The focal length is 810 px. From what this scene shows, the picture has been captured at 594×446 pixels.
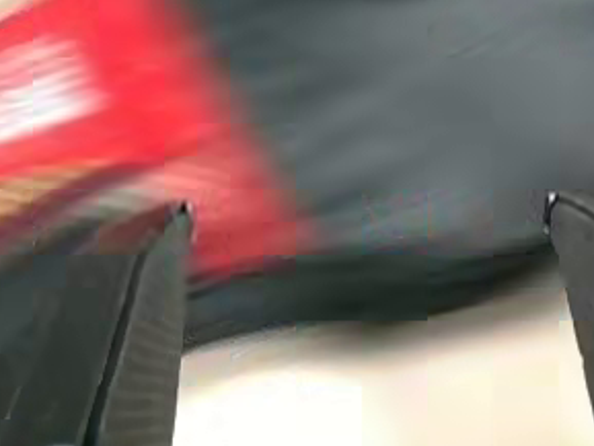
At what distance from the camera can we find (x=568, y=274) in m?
0.104

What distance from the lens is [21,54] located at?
23.4 centimetres

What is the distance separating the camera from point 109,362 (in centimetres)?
6.7

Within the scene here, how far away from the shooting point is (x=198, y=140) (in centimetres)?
21.4

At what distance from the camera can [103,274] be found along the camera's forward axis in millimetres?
77

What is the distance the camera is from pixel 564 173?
20.1 cm

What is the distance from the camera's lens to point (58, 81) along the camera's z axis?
22.8 cm

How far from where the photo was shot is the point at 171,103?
0.724 ft

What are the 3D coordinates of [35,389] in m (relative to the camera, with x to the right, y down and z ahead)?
(-0.021, 0.013, 0.066)

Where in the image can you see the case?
(422, 33)
